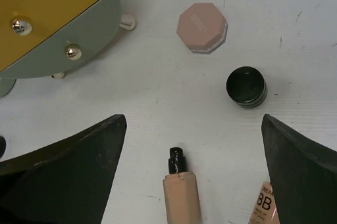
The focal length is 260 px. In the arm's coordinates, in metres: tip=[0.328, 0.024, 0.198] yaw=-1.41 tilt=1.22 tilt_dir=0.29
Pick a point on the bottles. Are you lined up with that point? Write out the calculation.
Bottles: at (182, 201)
Going straight down, the gripper lands at: (249, 149)
Offset right in the image ≈ -0.073 m
Offset up in the image ≈ -0.059 m
Image right, in the arm's axes = (cos(yaw), sin(yaw)) = (cos(-1.41), sin(-1.41)) = (0.160, -0.987)
Image up, in the arm's axes = (-sin(yaw), cos(yaw)) = (0.987, 0.160)
Move = offset right × image right + offset up × image up = -0.073 × (0.160, -0.987) + (-0.059) × (0.987, 0.160) = (-0.070, 0.063) m
New position = tip + move = (0.328, 0.024) + (-0.070, 0.063) = (0.258, 0.087) m
Distance to move = √((-0.070)² + 0.063²) = 0.094 m
Lined up (within 0.02 m)? 0.094 ≥ 0.02, so no
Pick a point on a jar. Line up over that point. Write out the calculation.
Jar: at (247, 87)
Going straight down, the gripper lands at: (249, 149)
Offset right in the image ≈ 0.006 m
Offset up in the image ≈ 0.067 m
Image right, in the arm's axes = (cos(yaw), sin(yaw)) = (cos(-1.41), sin(-1.41)) = (0.160, -0.987)
Image up, in the arm's axes = (-sin(yaw), cos(yaw)) = (0.987, 0.160)
Move = offset right × image right + offset up × image up = 0.006 × (0.160, -0.987) + 0.067 × (0.987, 0.160) = (0.067, 0.005) m
New position = tip + move = (0.328, 0.024) + (0.067, 0.005) = (0.395, 0.029) m
Distance to move = √(0.067² + 0.005²) = 0.067 m
Lined up before the move (within 0.02 m)? 0.067 ≥ 0.02, so no
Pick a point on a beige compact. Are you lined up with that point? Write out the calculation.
Beige compact: at (202, 28)
Going straight down, the gripper lands at: (249, 149)
Offset right in the image ≈ -0.050 m
Offset up in the image ≈ 0.155 m
Image right, in the arm's axes = (cos(yaw), sin(yaw)) = (cos(-1.41), sin(-1.41)) = (0.160, -0.987)
Image up, in the arm's axes = (-sin(yaw), cos(yaw)) = (0.987, 0.160)
Move = offset right × image right + offset up × image up = -0.050 × (0.160, -0.987) + 0.155 × (0.987, 0.160) = (0.145, 0.074) m
New position = tip + move = (0.328, 0.024) + (0.145, 0.074) = (0.473, 0.098) m
Distance to move = √(0.145² + 0.074²) = 0.163 m
Lined up (within 0.02 m)? 0.163 ≥ 0.02, so no
